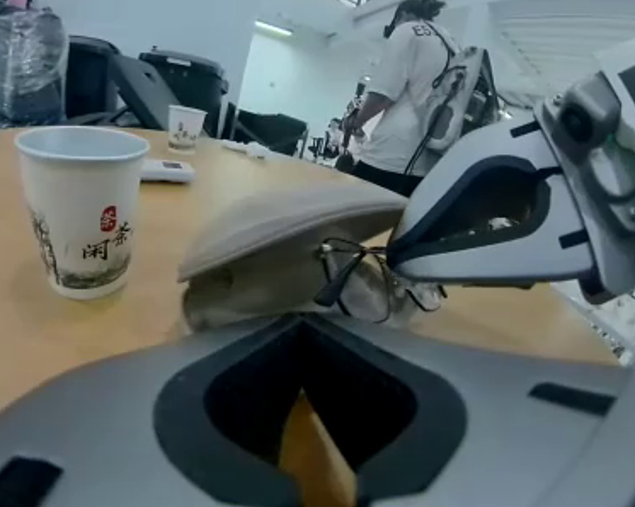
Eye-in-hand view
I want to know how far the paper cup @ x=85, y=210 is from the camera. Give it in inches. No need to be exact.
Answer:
4 in
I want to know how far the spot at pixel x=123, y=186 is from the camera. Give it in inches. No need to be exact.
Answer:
4 in
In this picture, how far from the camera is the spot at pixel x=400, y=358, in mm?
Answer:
78 mm
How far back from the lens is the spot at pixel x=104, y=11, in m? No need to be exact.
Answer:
0.96 m
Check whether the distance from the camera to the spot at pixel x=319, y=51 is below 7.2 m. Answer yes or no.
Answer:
yes
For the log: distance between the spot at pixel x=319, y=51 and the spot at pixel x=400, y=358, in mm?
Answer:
5263 mm
